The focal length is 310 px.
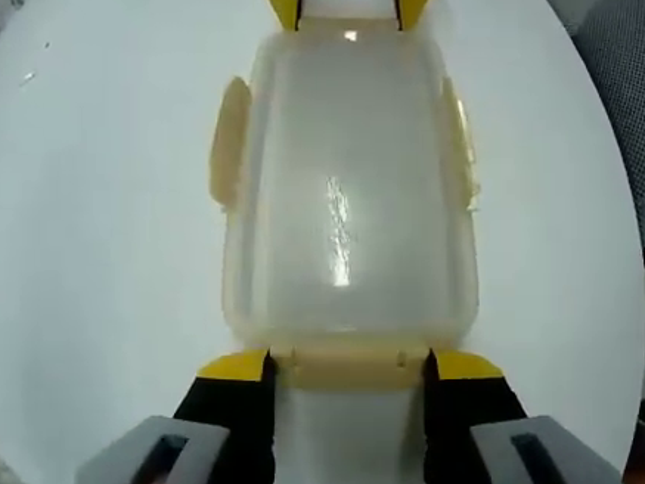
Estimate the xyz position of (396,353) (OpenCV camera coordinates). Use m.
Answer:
(0.027, 0.044, 0.114)

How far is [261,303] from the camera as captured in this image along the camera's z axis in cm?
13.0

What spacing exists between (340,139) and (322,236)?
0.155 feet

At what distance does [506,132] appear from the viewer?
0.148m

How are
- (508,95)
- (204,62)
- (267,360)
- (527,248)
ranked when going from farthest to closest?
(204,62)
(508,95)
(527,248)
(267,360)

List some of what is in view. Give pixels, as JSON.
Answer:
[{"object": "table", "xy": [64, 217]}]

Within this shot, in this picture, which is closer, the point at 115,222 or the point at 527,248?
the point at 527,248

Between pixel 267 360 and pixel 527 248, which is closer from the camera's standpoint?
pixel 267 360

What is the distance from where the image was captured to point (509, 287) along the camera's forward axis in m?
0.130

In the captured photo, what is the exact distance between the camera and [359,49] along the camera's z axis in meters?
0.154

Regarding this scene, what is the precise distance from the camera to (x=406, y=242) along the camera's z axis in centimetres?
12.9

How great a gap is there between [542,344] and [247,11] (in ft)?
0.967

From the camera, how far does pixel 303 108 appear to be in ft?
0.483

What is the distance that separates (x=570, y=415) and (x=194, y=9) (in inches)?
15.53

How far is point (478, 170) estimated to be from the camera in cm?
14.3

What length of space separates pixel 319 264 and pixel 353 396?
0.059m

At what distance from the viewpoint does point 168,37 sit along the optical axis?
0.631 ft

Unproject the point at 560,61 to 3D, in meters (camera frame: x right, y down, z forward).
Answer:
(0.180, -0.136, 0.157)
